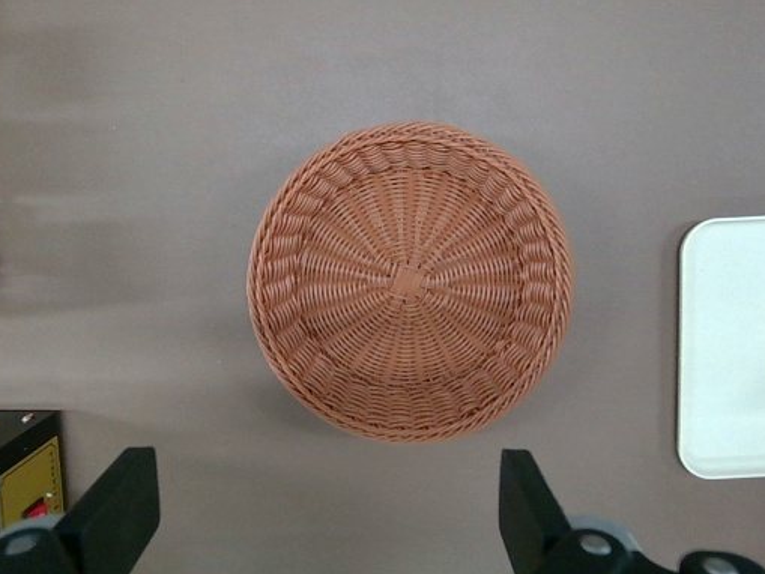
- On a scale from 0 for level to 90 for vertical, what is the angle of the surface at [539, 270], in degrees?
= 58
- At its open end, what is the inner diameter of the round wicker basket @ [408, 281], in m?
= 0.274
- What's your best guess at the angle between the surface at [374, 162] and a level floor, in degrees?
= 55
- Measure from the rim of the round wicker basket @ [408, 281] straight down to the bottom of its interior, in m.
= 0.046
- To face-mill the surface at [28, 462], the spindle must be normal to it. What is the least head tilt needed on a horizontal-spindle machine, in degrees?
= 2
